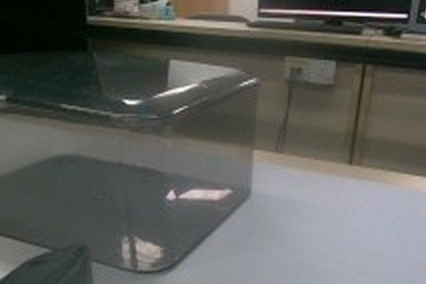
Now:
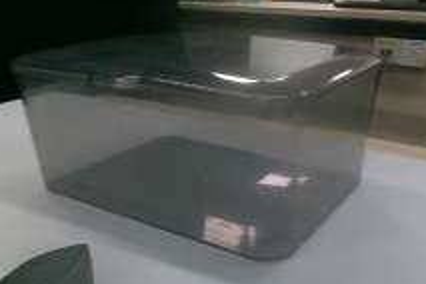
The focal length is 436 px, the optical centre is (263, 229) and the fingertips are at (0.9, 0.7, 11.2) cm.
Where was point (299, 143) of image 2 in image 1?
[175, 159]
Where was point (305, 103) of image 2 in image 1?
[175, 121]
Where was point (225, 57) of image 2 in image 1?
[103, 76]
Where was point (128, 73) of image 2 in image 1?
out of view
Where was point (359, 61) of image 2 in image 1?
[234, 81]
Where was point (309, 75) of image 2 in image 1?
[182, 94]
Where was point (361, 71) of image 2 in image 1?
[235, 90]
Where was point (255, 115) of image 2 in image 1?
[126, 134]
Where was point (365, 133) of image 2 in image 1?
[253, 148]
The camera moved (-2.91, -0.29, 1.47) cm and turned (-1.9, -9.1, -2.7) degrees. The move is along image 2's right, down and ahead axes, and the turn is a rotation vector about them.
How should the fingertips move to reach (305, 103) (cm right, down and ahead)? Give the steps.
Match in image 1: (175, 121)
Lens distortion: small
Corrected for the turn = (175, 121) rotated by (1.9, 9.1, 2.7) degrees = (250, 105)
Shift in x = 250 − 305 = -55 px
Pixels from centre = 250 − 263 = -13 px
Depth = (focal length × move right − pixels from centre × move ahead) ÷ shift = (436 × (-2.91) − (-13) × 1.47) ÷ (-55) = (-1268.76 − (-19.11)) ÷ (-55) = -1249.65 ÷ (-55) = 22.7 cm
Right of the camera = (x − centre x) × depth ÷ focal length = (305 − 263) × 22.7 ÷ 436 = 2.2 cm
Down from the camera = (y − centre y) × depth ÷ focal length = (103 − 229) × 22.7 ÷ 436 = -6.6 cm
From the fingertips = (right, down, depth) − fingertips = (2.2, -6.6, 22.7) − (0.9, 0.7, 11.2) = (1.3, -7.3, 11.5) cm
If I closed now, would that point be between the fingertips? no
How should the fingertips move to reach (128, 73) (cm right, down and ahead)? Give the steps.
Match in image 1: out of view, so can't triangulate
Estimated depth ≈ 25.5 cm
Right of the camera = (x − centre x) × depth ÷ focal length = (128 − 263) × 25.5 ÷ 436 = -7.9 cm
Down from the camera = (y − centre y) × depth ÷ focal length = (73 − 229) × 25.5 ÷ 436 = -9.1 cm
From the fingertips = (right, down, depth) − fingertips = (-7.9, -9.1, 25.5) − (0.9, 0.7, 11.2) = (-8.8, -9.8, 14.3) cm
If I closed now, would that point be between the fingertips? no
